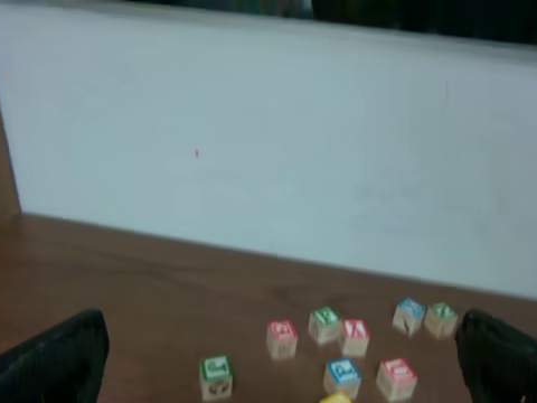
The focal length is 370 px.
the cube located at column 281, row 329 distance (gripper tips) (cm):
37
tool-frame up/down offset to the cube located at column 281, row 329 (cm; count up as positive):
-26
